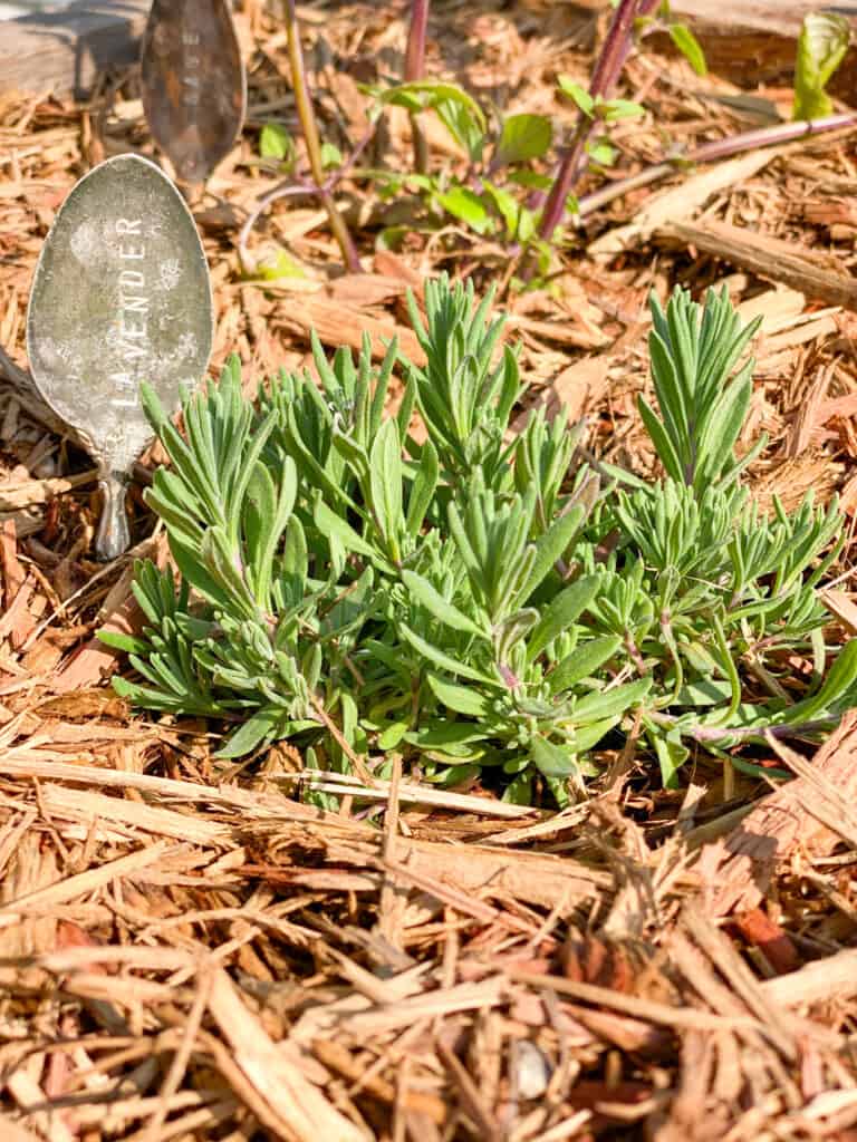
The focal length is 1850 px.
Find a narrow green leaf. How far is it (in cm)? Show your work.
Location: (439, 605)
Edges: (401, 573), (483, 637)
Size in the image = √((483 − 401)² + (637 − 573)²) = 104 px
True size ≈ 2.0 cm
Distance from the camera = focal length × true size / size in the image = 1850 × 2.0 / 104 = 35.6 cm
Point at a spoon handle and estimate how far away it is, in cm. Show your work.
Location: (112, 516)
Edges: (108, 561), (113, 472)
Size in the image = √((113 − 108)² + (561 − 472)²) = 89 px
True size ≈ 2.1 cm
Distance from the camera = focal length × true size / size in the image = 1850 × 2.1 / 89 = 43.7 cm
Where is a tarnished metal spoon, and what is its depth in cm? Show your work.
Location: (119, 319)
Edges: (105, 559), (130, 154)
Size in the image = √((130 − 105)² + (559 − 154)²) = 406 px
True size ≈ 9.5 cm
Distance from the camera = focal length × true size / size in the image = 1850 × 9.5 / 406 = 43.3 cm
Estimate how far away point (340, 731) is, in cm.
39.2
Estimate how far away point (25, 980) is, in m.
0.345
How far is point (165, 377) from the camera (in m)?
0.441
